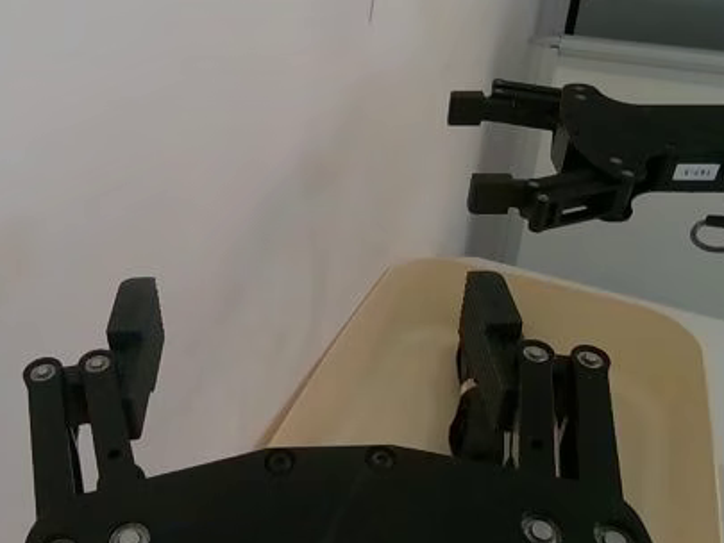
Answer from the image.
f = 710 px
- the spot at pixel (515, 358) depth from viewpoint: 16 cm
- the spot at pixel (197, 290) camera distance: 33 cm
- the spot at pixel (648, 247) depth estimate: 89 cm
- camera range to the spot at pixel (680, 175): 34 cm
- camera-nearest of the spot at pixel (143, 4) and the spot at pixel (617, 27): The spot at pixel (143, 4)
